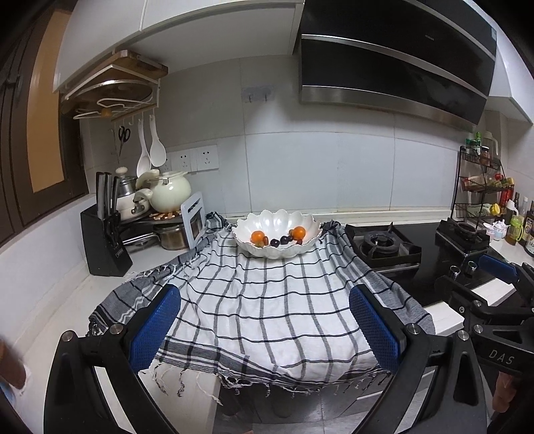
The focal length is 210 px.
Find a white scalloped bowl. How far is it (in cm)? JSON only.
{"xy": [275, 225], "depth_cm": 75.6}
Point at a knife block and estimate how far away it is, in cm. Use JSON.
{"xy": [108, 258], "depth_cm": 49.7}
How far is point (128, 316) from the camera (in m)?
0.381
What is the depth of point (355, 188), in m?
0.744
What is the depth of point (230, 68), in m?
0.572
